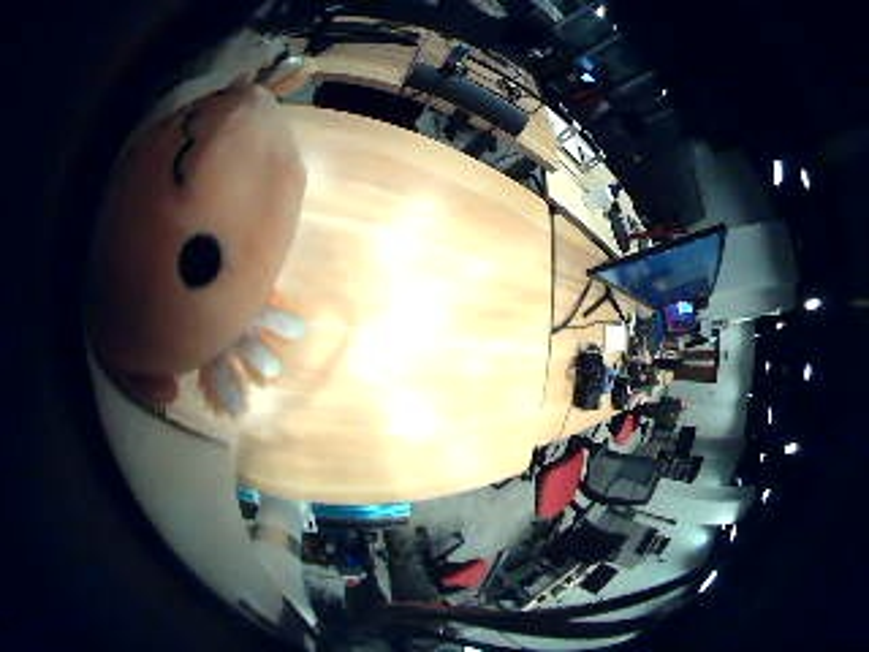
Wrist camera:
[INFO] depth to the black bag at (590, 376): 55 cm.
